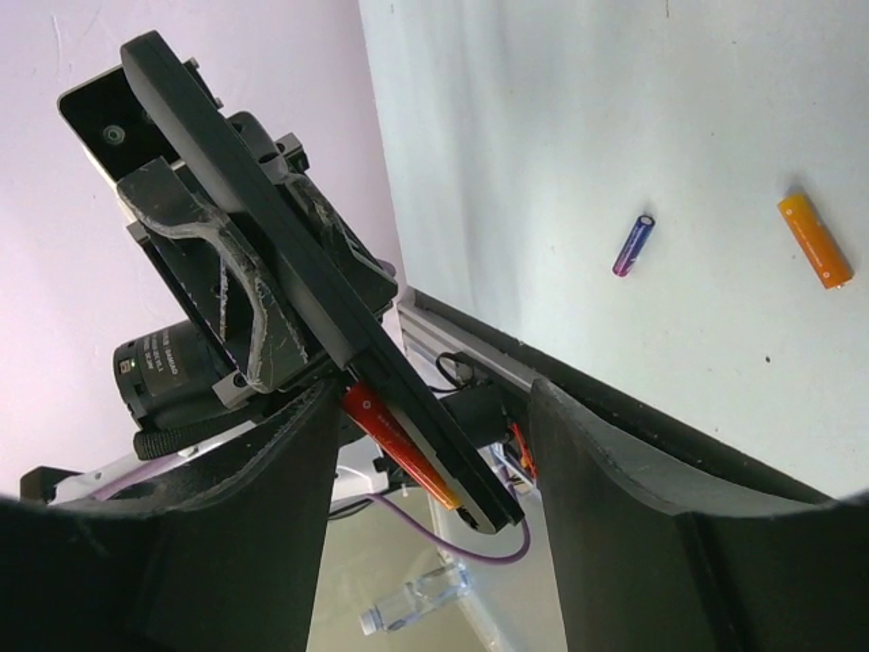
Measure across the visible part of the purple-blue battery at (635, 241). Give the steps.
True span ≈ 4.1 cm
Endpoints: (619, 274), (648, 216)
Apparent span = √((648 - 619)² + (274 - 216)²) = 65 px
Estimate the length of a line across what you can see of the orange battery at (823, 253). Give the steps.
True span ≈ 4.3 cm
Endpoints: (790, 197), (842, 285)
Apparent span = √((842 - 790)² + (285 - 197)²) = 102 px
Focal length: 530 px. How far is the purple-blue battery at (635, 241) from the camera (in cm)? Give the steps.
Depth = focal length × true span / apparent span = 530 × 4.1 / 65 = 33.4 cm
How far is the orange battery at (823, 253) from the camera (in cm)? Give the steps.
Depth = focal length × true span / apparent span = 530 × 4.3 / 102 = 22.3 cm
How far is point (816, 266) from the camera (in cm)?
22.5
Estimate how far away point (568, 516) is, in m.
0.107
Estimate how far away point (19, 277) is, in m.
0.617
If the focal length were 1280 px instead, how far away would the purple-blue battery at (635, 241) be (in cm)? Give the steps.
Depth = focal length × true span / apparent span = 1280 × 4.1 / 65 = 80.7 cm
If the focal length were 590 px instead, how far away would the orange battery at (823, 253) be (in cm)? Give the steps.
Depth = focal length × true span / apparent span = 590 × 4.3 / 102 = 24.9 cm
